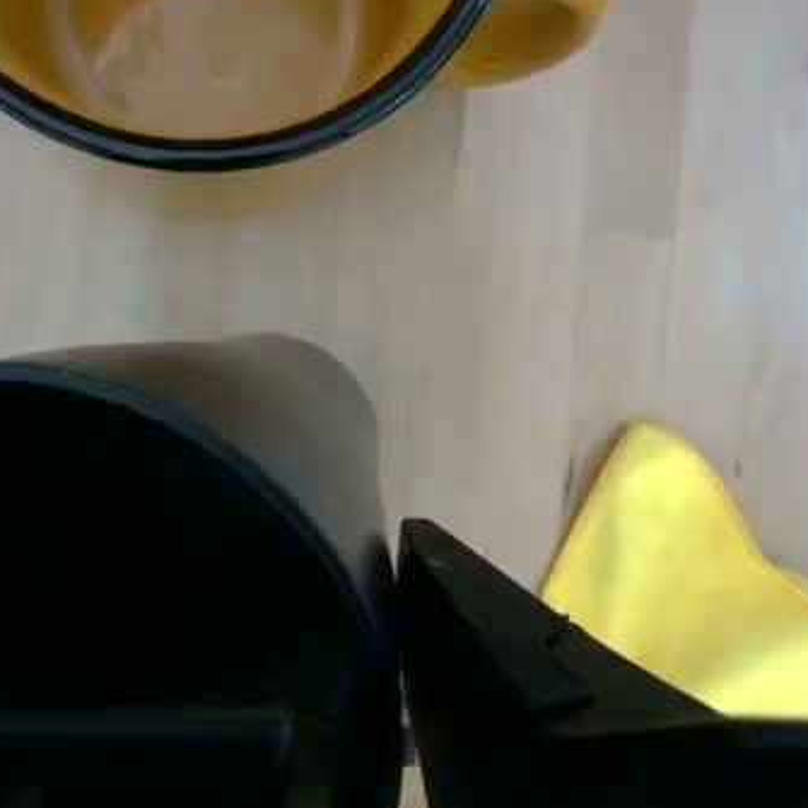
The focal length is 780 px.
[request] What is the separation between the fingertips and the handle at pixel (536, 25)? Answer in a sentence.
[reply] The separation between the fingertips and the handle at pixel (536, 25) measures 14.5 cm.
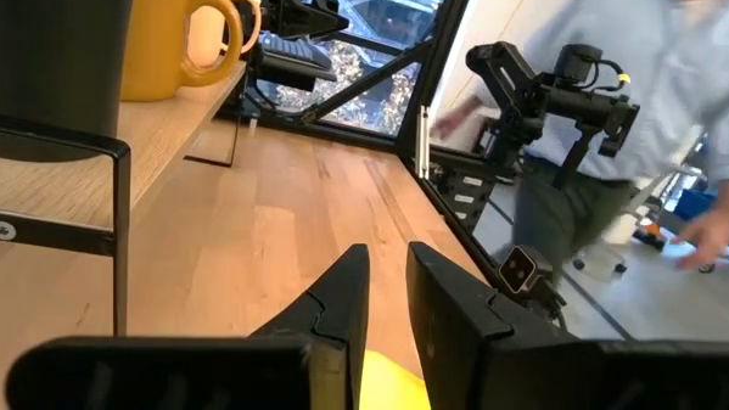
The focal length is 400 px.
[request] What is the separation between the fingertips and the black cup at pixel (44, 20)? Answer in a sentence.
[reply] The separation between the fingertips and the black cup at pixel (44, 20) measures 16.3 cm.
